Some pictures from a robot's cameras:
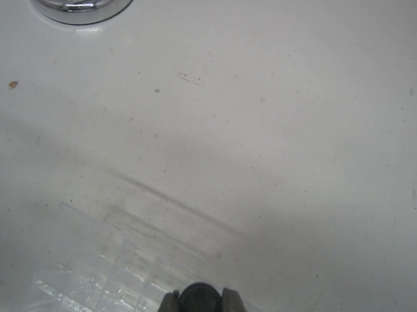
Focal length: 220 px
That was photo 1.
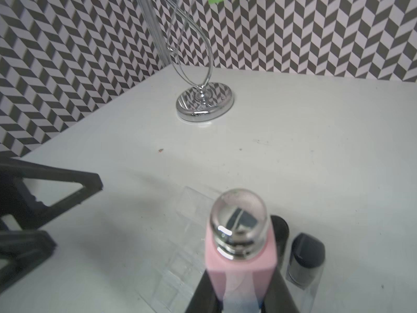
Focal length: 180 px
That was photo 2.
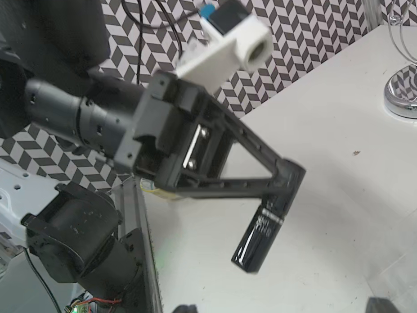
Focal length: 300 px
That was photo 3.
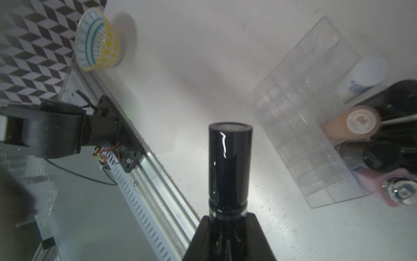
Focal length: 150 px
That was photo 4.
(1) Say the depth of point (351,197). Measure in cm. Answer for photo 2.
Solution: 22cm
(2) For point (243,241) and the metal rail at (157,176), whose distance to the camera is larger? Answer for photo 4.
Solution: the metal rail at (157,176)
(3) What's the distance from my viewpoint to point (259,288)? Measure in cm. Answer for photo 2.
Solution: 5cm
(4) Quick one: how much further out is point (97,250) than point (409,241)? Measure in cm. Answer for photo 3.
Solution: 9cm
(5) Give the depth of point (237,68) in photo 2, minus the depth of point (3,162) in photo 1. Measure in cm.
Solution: 38cm
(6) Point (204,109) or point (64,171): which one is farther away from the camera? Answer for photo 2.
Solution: point (204,109)
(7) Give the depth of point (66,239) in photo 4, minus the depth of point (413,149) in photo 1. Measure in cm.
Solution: 16cm
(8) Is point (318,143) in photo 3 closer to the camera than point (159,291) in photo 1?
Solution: nope
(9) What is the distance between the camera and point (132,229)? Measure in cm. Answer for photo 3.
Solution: 53cm
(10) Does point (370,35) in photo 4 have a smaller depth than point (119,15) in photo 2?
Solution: yep
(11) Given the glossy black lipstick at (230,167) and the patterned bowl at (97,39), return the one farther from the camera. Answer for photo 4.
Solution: the patterned bowl
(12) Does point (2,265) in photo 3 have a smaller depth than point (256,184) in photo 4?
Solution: nope
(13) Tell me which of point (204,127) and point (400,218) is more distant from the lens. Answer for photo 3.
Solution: point (400,218)
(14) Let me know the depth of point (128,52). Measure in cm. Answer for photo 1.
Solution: 28cm
